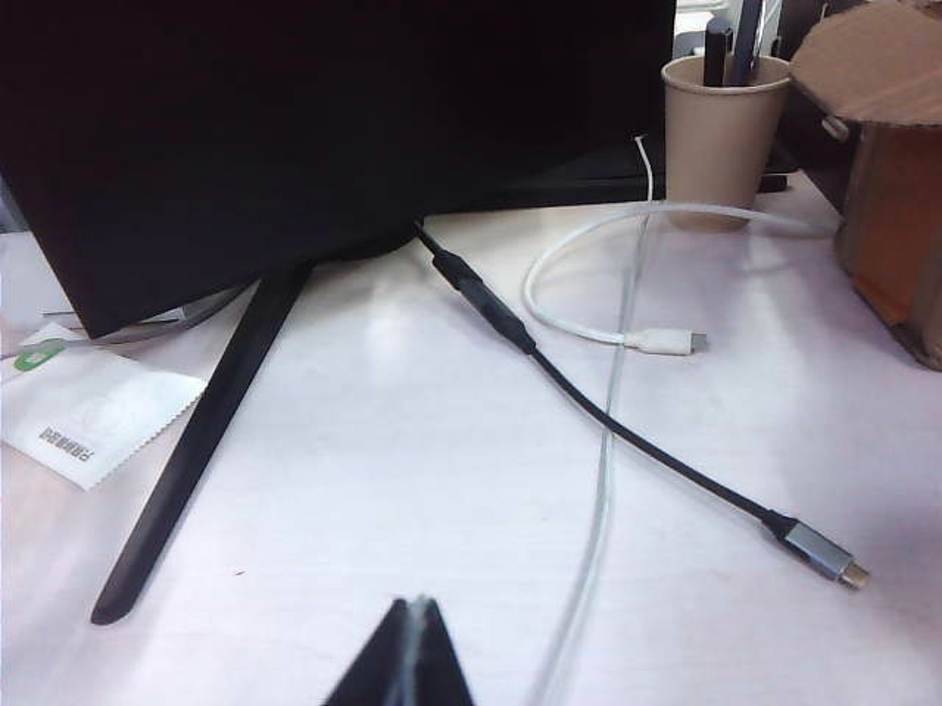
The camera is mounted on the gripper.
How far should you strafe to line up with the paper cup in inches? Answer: right by 5.6
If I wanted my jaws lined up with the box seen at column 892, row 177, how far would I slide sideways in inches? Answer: right by 7.7
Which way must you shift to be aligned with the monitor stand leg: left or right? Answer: left
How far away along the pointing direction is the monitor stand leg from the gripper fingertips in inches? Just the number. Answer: 7.3
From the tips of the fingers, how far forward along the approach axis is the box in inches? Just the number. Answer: 9.7
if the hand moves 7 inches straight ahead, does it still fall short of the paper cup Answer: yes
